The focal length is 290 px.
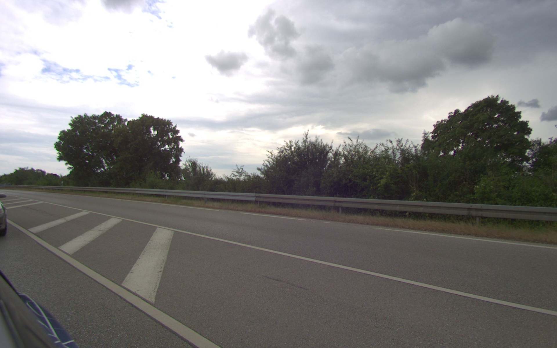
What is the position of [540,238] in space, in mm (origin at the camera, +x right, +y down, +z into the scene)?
(5865, 1406, 6379)

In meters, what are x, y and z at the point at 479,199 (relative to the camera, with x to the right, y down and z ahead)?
(6.24, 0.79, 8.78)

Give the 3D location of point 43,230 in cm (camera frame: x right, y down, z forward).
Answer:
(-662, 161, 833)

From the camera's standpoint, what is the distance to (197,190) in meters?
18.6

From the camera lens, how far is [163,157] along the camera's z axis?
31119mm

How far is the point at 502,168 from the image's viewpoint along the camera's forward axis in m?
9.39

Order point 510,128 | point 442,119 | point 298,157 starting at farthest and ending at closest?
point 442,119 → point 510,128 → point 298,157

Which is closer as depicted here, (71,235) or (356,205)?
(71,235)

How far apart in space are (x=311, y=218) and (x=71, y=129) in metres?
37.2

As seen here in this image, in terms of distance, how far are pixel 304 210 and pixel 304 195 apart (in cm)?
149

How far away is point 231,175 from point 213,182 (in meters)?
1.26

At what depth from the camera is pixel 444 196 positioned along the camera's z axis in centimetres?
959

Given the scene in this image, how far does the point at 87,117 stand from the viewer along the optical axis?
37.2 meters

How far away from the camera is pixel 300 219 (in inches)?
400

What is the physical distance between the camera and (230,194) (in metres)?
13.9

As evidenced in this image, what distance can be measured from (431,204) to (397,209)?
3.18 ft

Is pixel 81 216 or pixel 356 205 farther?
pixel 81 216

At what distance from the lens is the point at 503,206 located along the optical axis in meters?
8.76

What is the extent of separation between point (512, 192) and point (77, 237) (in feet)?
39.6

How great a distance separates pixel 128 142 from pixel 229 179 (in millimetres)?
20523

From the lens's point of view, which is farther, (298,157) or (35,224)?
(298,157)

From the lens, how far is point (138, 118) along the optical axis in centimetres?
3394

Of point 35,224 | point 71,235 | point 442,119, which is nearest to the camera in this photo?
point 71,235
